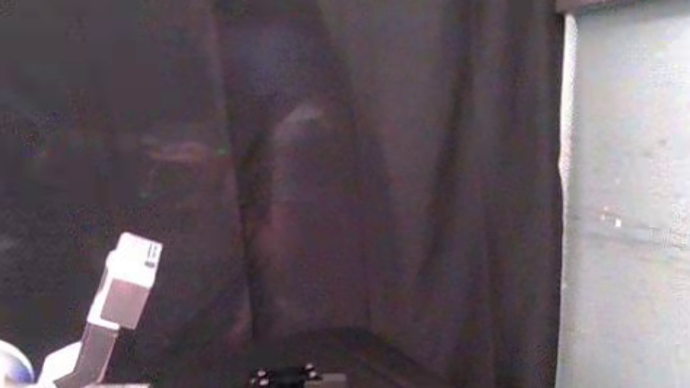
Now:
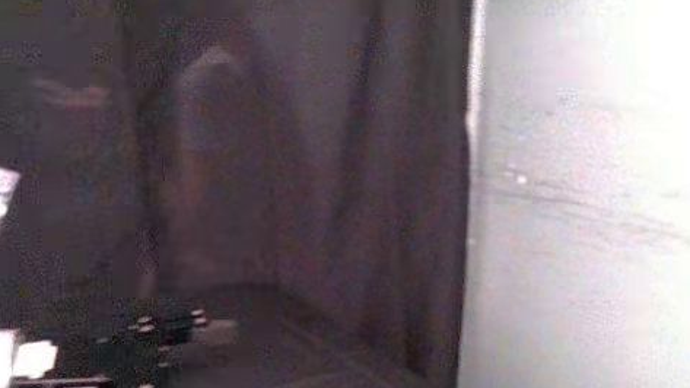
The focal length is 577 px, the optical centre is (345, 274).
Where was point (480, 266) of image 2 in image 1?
[575, 310]
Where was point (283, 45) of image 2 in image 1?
[375, 99]
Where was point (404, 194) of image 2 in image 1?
[495, 239]
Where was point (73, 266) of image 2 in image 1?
[177, 312]
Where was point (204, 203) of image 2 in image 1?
[299, 251]
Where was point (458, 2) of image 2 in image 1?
[548, 49]
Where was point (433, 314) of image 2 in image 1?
[526, 359]
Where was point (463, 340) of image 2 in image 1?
[557, 386]
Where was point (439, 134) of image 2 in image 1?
[530, 179]
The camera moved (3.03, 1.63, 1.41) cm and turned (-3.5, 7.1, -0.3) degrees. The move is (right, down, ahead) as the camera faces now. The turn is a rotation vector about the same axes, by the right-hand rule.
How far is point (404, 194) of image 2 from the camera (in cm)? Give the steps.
Same point in image 1: (495, 239)
Lens distortion: small
Corrected for the turn = (495, 239) rotated by (3.5, -7.1, 0.3) degrees = (422, 205)
Parallax in x = 422 - 404 = 18 px
Pixels from centre = 422 - 345 = 77 px
Depth = (focal length * move right - pixels from centre * move ahead) / parallax = (577 * 3.03 - 77 * 1.41) / 18 = (1748.31 - 108.57) / 18 = 1639.74 / 18 = 91.1 cm
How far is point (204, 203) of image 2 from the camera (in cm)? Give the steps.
Same point in image 1: (299, 251)
Lens distortion: small
Corrected for the turn = (299, 251) rotated by (3.5, -7.1, 0.3) degrees = (226, 214)
Parallax in x = 226 - 204 = 22 px
Pixels from centre = 226 - 345 = -119 px
Depth = (focal length * move right - pixels from centre * move ahead) / parallax = (577 * 3.03 - (-119) * 1.41) / 22 = (1748.31 - (-167.79)) / 22 = 1916.1 / 22 = 87.1 cm
